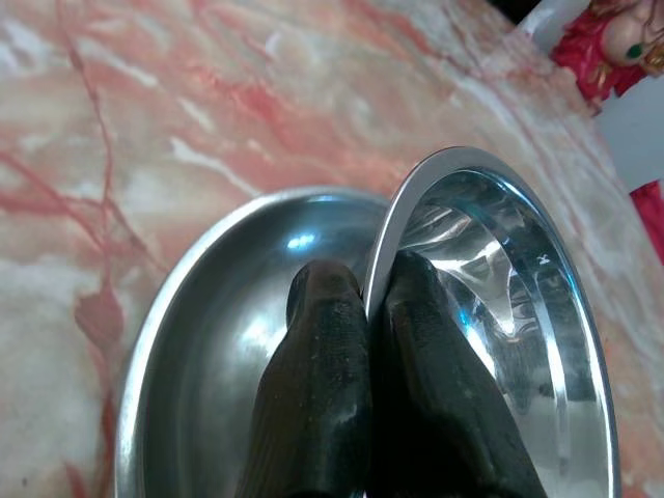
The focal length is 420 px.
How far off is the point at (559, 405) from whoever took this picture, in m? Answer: 0.176 m
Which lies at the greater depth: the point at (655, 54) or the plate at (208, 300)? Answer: the point at (655, 54)
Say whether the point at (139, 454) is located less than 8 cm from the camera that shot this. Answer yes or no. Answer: no
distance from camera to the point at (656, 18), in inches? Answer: 45.6 in
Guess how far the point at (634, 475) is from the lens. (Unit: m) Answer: 0.266 m
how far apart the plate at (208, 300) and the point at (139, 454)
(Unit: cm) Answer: 5.2 cm
